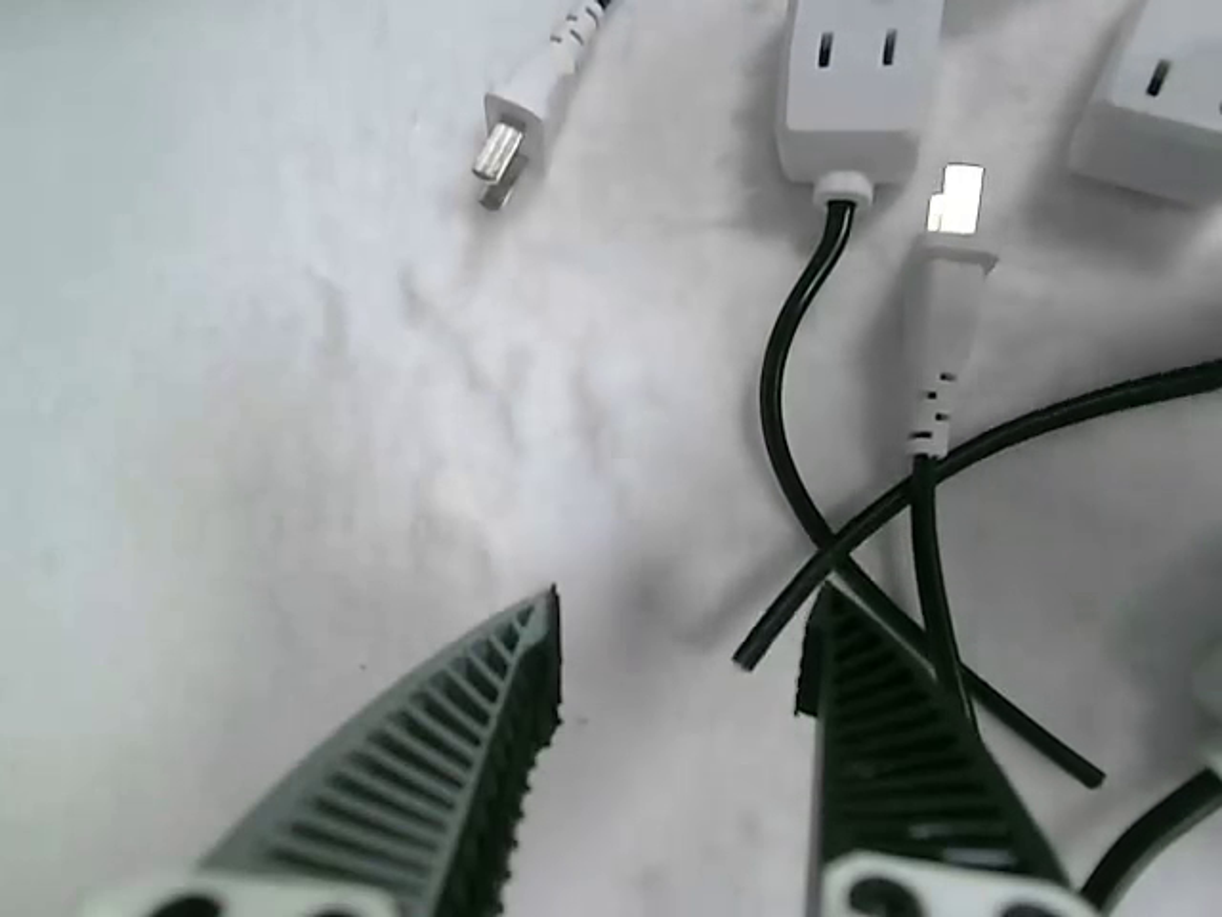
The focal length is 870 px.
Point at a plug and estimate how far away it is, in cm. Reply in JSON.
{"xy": [860, 67], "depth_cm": 14.5}
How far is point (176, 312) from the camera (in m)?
0.189
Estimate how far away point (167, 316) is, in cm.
19.0
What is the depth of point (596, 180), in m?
0.171
